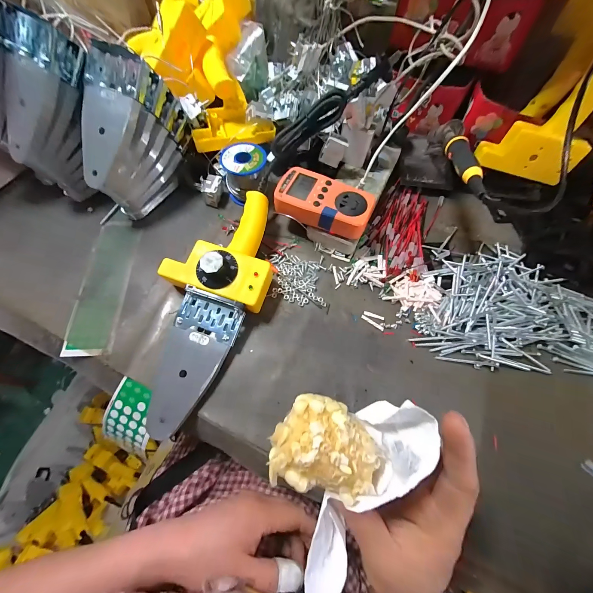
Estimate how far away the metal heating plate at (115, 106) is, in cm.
32.2
